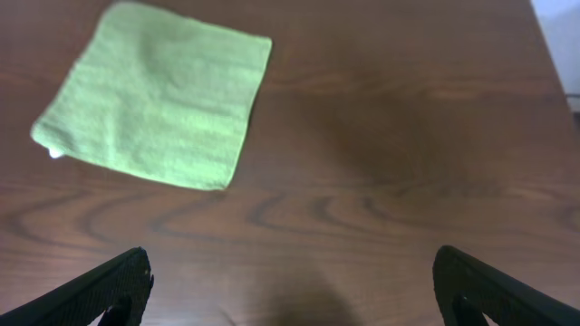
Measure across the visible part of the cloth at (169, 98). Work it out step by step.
Physical span ~ 30.5 cm
Opposite edges: (69, 72), (248, 120)
Apparent span = sqrt((248 - 69)**2 + (120 - 72)**2) = 185 px
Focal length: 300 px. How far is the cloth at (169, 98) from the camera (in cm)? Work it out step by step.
Distance from the camera = focal length * physical span / apparent span = 300 * 30.5 / 185 = 49.5 cm
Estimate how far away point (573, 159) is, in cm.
49.3
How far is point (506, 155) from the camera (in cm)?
48.8
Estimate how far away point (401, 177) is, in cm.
46.1
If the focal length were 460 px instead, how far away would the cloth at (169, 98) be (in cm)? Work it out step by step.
Distance from the camera = focal length * physical span / apparent span = 460 * 30.5 / 185 = 75.8 cm
